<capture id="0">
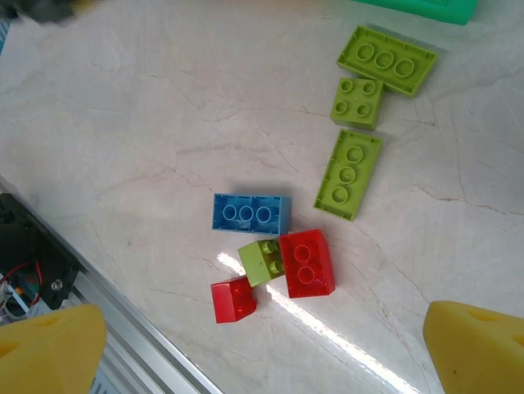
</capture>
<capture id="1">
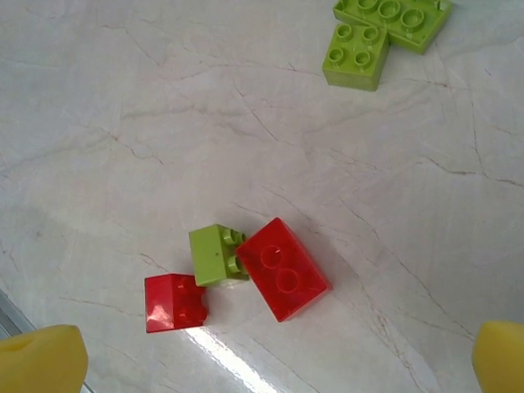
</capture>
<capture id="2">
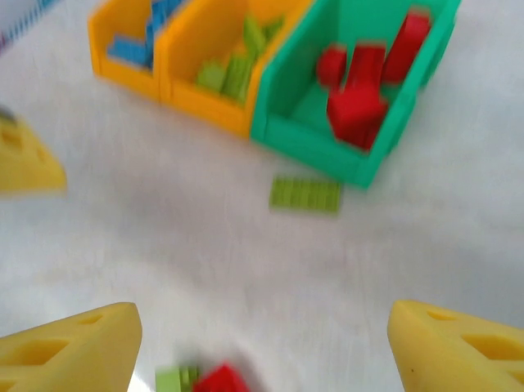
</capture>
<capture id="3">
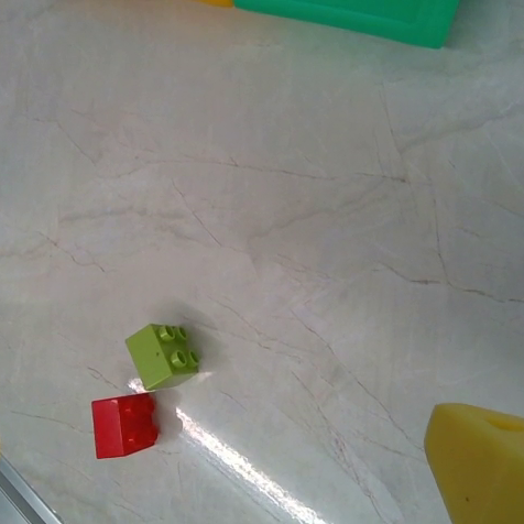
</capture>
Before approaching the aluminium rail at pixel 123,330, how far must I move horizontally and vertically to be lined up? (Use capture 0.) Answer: Left by 149 millimeters; down by 211 millimeters
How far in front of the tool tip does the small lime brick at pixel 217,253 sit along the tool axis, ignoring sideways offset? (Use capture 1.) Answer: 112 millimeters
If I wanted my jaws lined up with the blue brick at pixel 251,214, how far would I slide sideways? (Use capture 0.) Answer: Left by 8 millimeters
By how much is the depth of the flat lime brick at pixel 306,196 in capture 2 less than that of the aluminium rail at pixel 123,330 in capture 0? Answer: 53 millimeters
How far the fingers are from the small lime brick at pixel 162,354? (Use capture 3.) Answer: 142 millimeters
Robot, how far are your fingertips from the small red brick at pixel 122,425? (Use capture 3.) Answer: 160 millimeters
